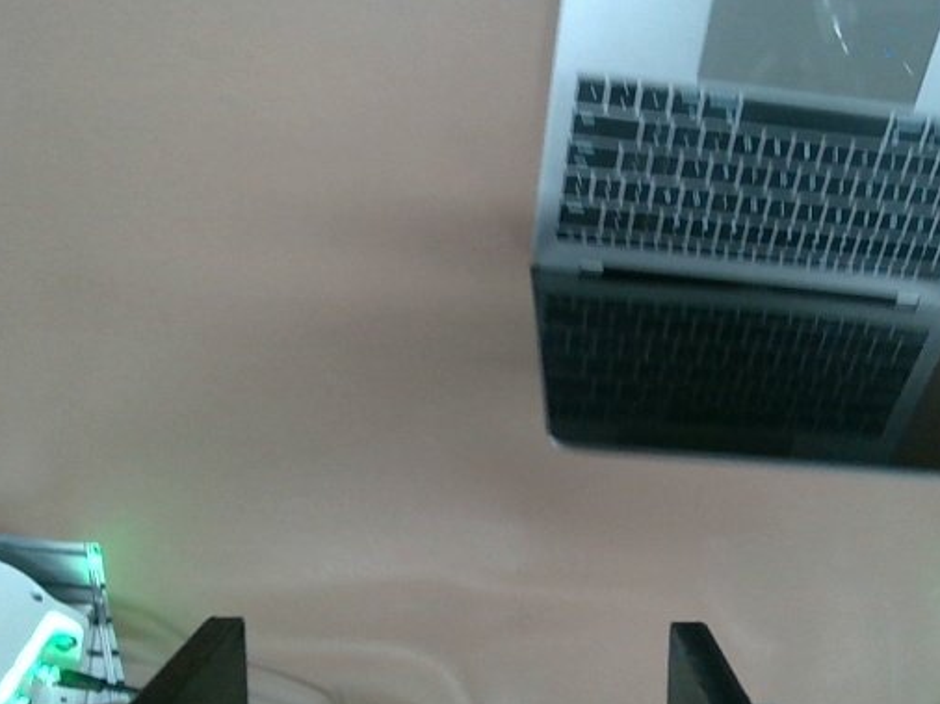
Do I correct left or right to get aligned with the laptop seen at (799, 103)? right
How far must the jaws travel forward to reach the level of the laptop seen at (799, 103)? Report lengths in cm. 28.5 cm
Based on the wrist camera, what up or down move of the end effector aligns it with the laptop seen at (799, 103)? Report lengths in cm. up 19.5 cm
